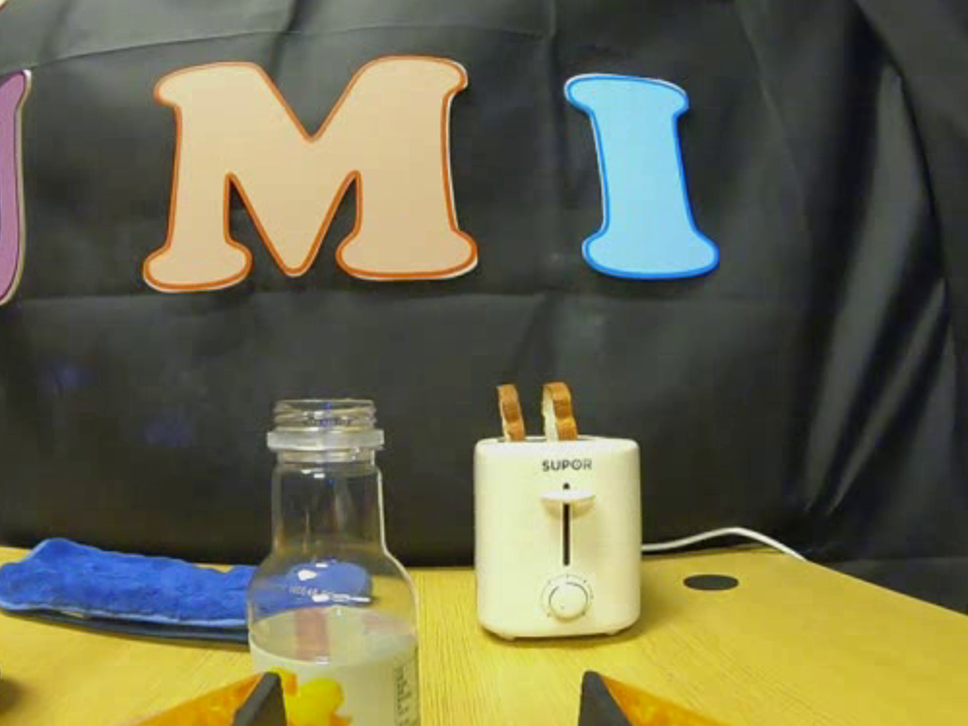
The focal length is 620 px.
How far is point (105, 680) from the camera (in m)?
0.355
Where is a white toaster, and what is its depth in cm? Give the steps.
Position in the image: (557, 486)
Edge pixels: (476, 536), (641, 536)
Size in the image = 641 - 476 = 165 px
Physical size ≈ 12.9 cm
Depth = focal length × physical size / size in the image = 620 × 12.9 / 165 = 48.5 cm
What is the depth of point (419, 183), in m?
0.665
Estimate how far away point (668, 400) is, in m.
0.687
